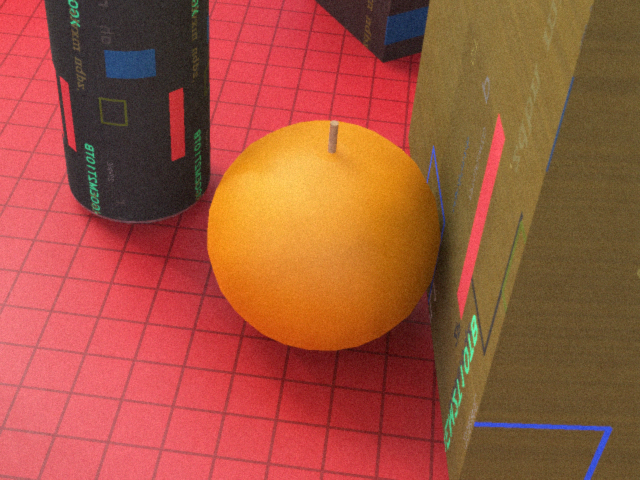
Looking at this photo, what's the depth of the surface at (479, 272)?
Around 26.9 centimeters.
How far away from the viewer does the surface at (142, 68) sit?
Around 32.2 centimeters.
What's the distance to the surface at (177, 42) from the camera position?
Around 32.3 centimeters.
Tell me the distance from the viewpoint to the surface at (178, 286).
Around 35.0 centimeters.
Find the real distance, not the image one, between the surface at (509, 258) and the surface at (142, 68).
Around 14.5 centimeters.
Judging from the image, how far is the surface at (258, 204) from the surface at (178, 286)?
Around 6.9 centimeters.
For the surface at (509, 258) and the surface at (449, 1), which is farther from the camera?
The surface at (449, 1).
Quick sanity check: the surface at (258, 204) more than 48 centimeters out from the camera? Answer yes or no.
No.
